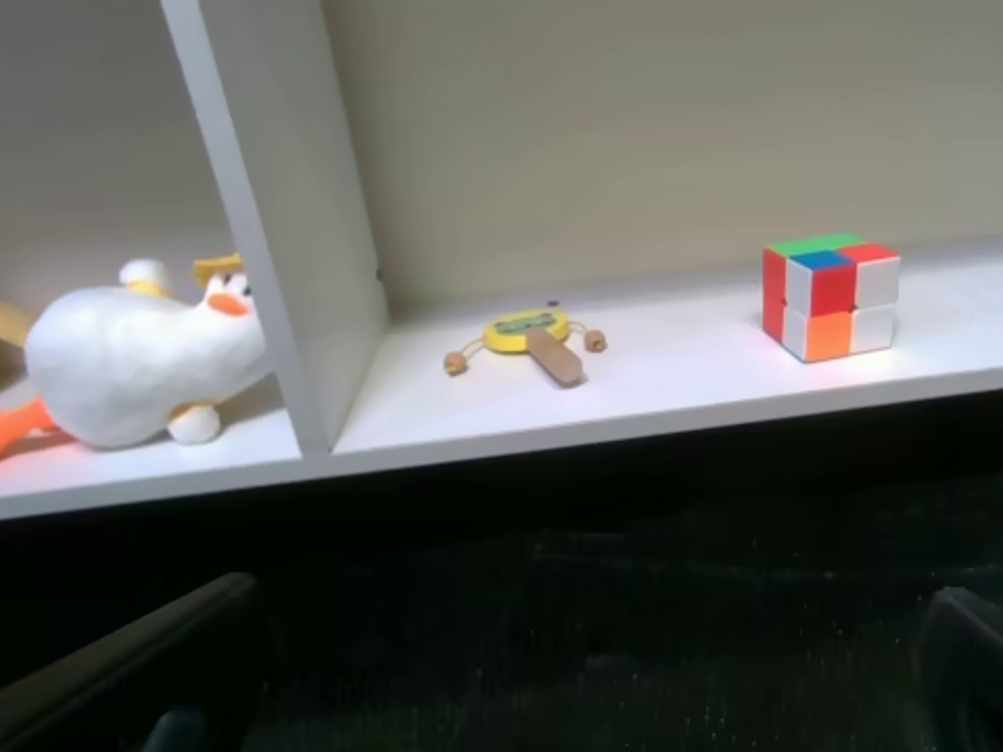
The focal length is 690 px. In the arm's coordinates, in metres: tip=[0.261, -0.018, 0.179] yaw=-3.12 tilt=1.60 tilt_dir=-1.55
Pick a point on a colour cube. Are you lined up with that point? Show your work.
Colour cube: pixel (832, 274)
Where the gripper would land if lowered straight down: below the picture
Gap right in the picture ≈ 0.105 m
Gap up in the picture ≈ 0.245 m
Picture right, in the arm's axes = (cos(yaw), sin(yaw)) = (cos(-3.12), sin(-3.12)) = (-1.000, -0.022)
Picture up, in the arm's axes = (-sin(yaw), cos(yaw)) = (0.022, -1.000)
Move = gap right × picture right + gap up × picture up = 0.105 × (-1.000, -0.022) + 0.245 × (0.022, -1.000) = (-0.100, -0.247) m
Target = tip + move = (0.261, -0.018) + (-0.100, -0.247) = (0.161, -0.265) m
Length of the move = √((-0.100)² + (-0.247)²) = 0.266 m
Lined up (within 0.02 m)? 0.266 ≥ 0.02, so no
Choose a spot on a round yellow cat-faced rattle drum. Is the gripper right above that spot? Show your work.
Round yellow cat-faced rattle drum: pixel (529, 333)
Where the gripper would land if lowered straight down: below the picture
Gap right in the picture ≈ -0.055 m
Gap up in the picture ≈ 0.299 m
Picture right, in the arm's axes = (cos(yaw), sin(yaw)) = (cos(-3.12), sin(-3.12)) = (-1.000, -0.022)
Picture up, in the arm's axes = (-sin(yaw), cos(yaw)) = (0.022, -1.000)
Move = gap right × picture right + gap up × picture up = -0.055 × (-1.000, -0.022) + 0.299 × (0.022, -1.000) = (0.062, -0.298) m
Target = tip + move = (0.261, -0.018) + (0.062, -0.298) = (0.323, -0.316) m
Length of the move = √(0.062² + (-0.298)²) = 0.304 m
Lined up (within 0.02 m)? 0.304 ≥ 0.02, so no
